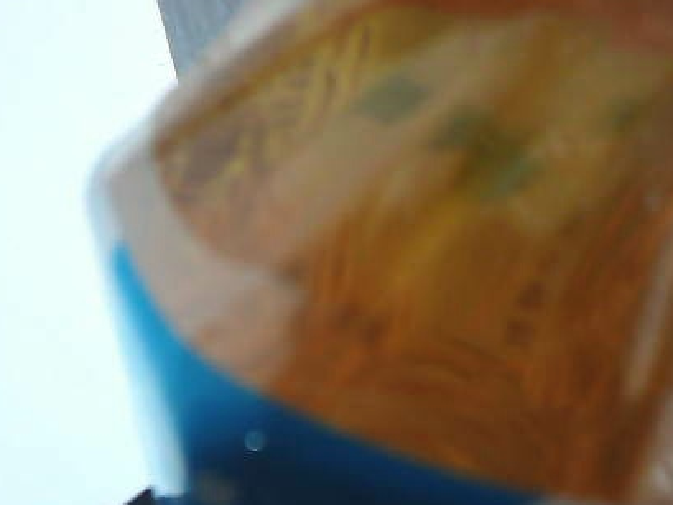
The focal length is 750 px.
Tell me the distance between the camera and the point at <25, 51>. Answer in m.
Estimated at 0.569 m.
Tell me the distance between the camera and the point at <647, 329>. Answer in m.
Estimated at 0.217 m.
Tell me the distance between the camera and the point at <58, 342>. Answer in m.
Estimated at 0.725 m.
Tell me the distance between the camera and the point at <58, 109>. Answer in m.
Estimated at 0.609 m.
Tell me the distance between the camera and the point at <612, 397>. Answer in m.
Estimated at 0.211 m.
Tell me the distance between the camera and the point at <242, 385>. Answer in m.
Estimated at 0.232 m.
